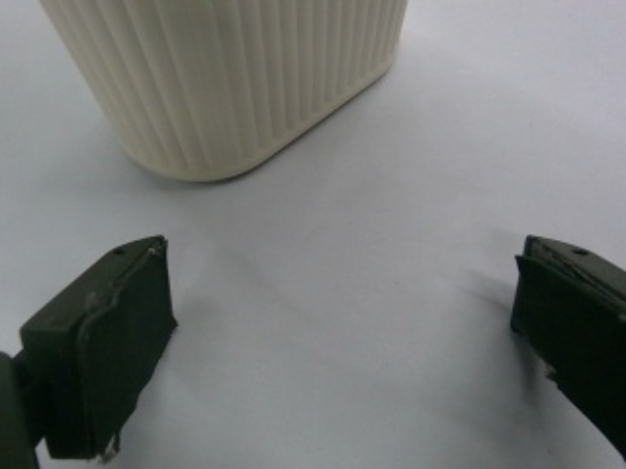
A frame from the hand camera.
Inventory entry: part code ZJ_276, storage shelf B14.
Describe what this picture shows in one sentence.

A cream-coloured ribbed object, only partly in view, stands on a plain pale surface, with the two dark fingers of a gripper at the lower left and right.

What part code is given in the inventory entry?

ZJ_276

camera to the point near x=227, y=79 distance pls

0.092 metres

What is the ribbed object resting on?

A plain pale surface

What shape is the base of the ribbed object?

Its base is elongated with rounded corners.

